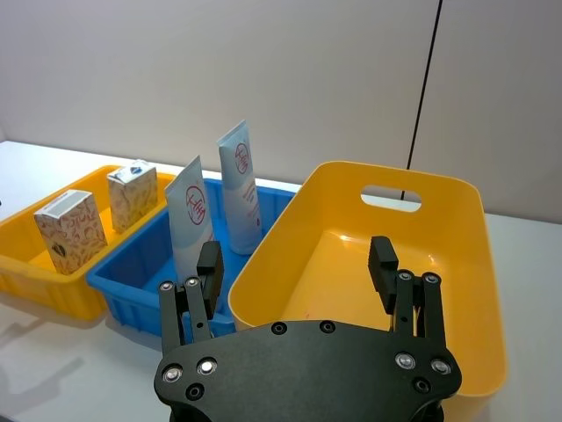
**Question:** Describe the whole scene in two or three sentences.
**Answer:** Three plastic bins stand on a white surface in front of a pale wall, with a black gripper in the foreground. The left yellow bin holds two patterned cartons, and the blue bin in the middle holds two upright pale tubes with red markings. The larger yellow bin on the right has a handle slot and looks empty from this view.

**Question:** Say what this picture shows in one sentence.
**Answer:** A black two-fingered gripper is in front of a large yellow bin, with a blue bin holding two tubes and another yellow bin holding two patterned boxes to the left.

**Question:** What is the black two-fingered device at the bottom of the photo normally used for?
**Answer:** It is used for gripping and picking up objects.

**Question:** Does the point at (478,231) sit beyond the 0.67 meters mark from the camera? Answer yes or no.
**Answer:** no

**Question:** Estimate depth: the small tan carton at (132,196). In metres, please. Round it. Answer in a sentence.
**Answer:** The estimated depth of the small tan carton at (132,196) from the camera is 0.46 meters.

